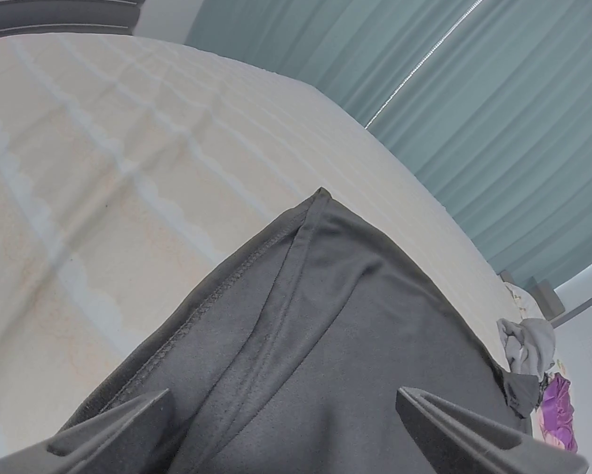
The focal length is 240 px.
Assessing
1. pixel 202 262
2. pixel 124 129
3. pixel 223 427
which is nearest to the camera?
pixel 223 427

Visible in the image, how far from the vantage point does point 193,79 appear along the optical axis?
0.351 m

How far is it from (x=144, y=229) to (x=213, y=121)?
19.8 cm

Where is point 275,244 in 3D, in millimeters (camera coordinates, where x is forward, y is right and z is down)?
(192, -16, 6)

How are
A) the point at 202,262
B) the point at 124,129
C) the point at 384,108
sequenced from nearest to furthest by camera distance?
the point at 202,262
the point at 124,129
the point at 384,108

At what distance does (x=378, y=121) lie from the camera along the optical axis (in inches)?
55.28

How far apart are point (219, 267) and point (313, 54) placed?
1.737 m

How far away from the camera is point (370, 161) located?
630 mm

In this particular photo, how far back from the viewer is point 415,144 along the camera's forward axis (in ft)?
4.472

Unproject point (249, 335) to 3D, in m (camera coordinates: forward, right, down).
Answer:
(0.129, -0.027, 0.055)

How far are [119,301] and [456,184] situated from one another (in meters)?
1.674

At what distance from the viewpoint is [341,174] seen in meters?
0.404

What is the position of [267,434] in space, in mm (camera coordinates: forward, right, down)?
(96, -14, 97)

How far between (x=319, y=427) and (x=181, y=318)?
9.9cm

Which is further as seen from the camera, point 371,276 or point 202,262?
point 371,276

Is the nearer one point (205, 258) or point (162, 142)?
point (205, 258)

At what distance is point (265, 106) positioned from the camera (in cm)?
43.4

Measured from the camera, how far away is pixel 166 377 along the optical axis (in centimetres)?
9.1

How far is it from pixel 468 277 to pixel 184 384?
67.8 cm

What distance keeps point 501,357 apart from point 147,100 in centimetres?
72.7

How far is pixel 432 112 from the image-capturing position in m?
1.254

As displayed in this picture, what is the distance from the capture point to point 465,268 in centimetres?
59.2

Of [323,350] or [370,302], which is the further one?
[370,302]
